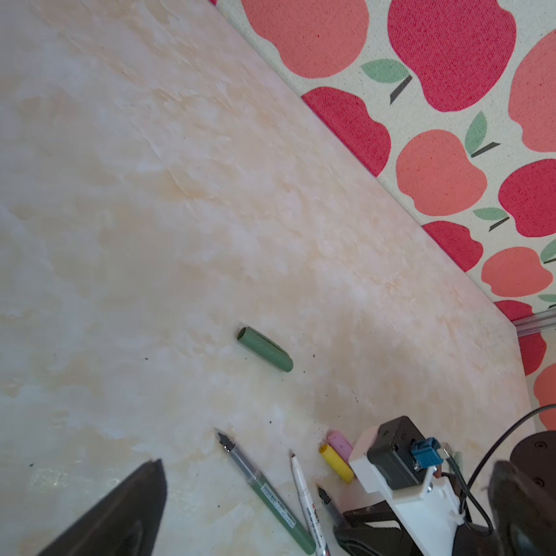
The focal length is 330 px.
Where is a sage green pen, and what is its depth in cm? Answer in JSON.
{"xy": [251, 473], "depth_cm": 25.3}
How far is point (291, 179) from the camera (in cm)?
41.4
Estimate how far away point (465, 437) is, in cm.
51.6
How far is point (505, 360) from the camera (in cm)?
74.2
